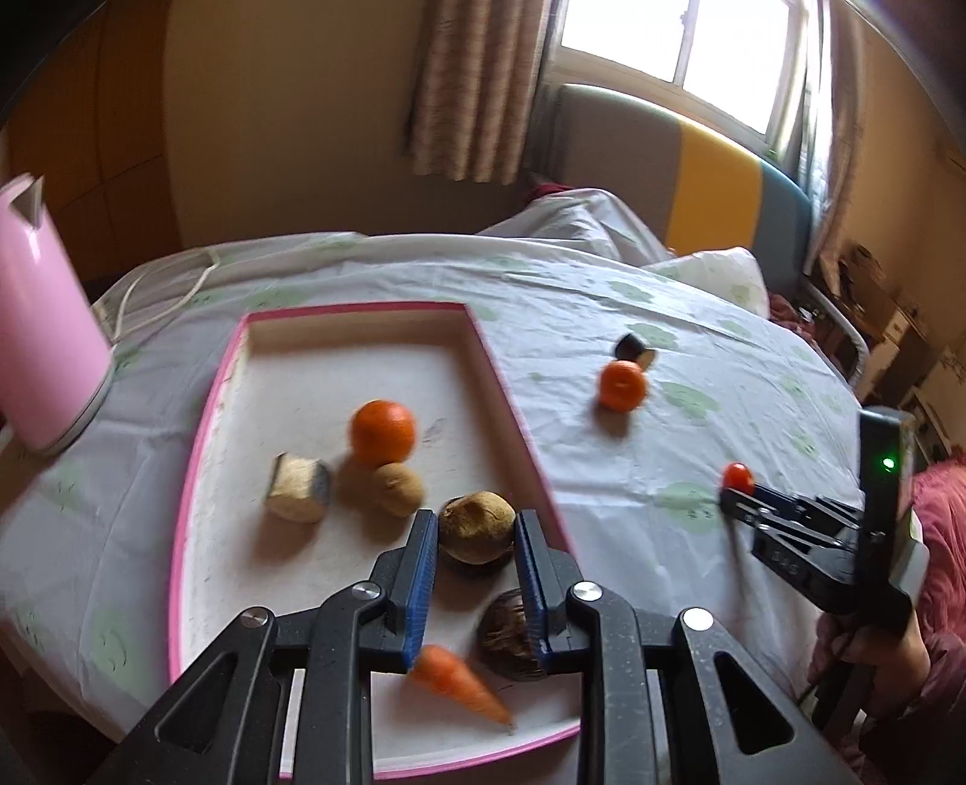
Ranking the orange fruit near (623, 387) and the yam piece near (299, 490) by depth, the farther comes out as the orange fruit.
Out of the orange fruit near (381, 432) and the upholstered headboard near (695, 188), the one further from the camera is the upholstered headboard.
